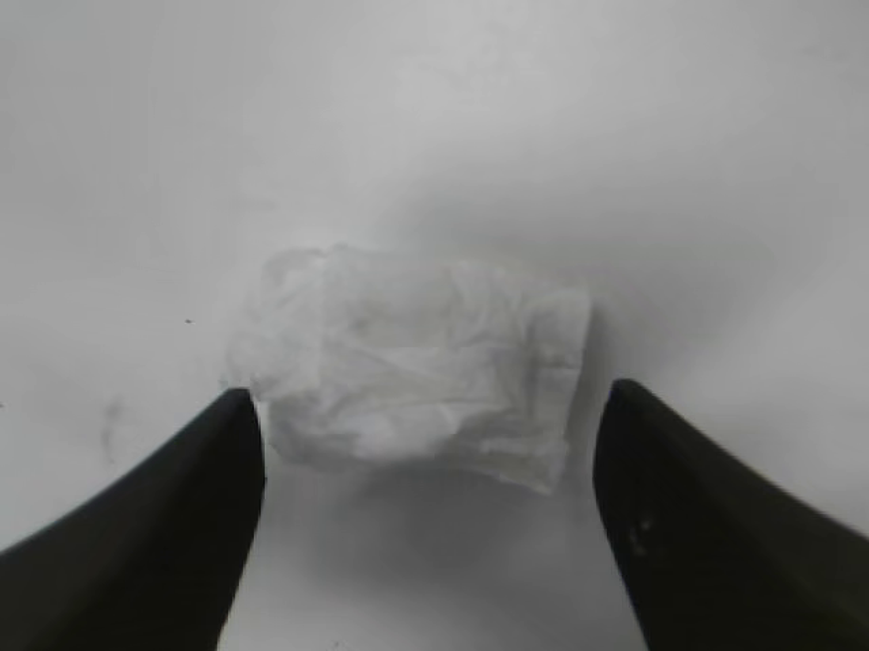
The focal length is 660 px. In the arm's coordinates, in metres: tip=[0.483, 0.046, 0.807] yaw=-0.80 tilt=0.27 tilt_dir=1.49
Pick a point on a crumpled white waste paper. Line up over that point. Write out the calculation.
Crumpled white waste paper: at (416, 358)
Where the gripper would land: (436, 426)
Error right in the picture ≈ -0.004 m
Error up in the picture ≈ 0.011 m
Picture right, in the arm's axes = (cos(yaw), sin(yaw)) = (cos(-0.80), sin(-0.80)) = (0.697, -0.717)
Picture up, in the arm's axes = (-sin(yaw), cos(yaw)) = (0.717, 0.697)
Move = error right × picture right + error up × picture up = -0.004 × (0.697, -0.717) + 0.011 × (0.717, 0.697) = (0.005, 0.011) m
Goal = tip + move = (0.483, 0.046) + (0.005, 0.011) = (0.488, 0.057) m
Distance to move = √(0.005² + 0.011²) = 0.012 m
Lined up to begin with (within 0.02 m)? 0.012 < 0.02, so yes
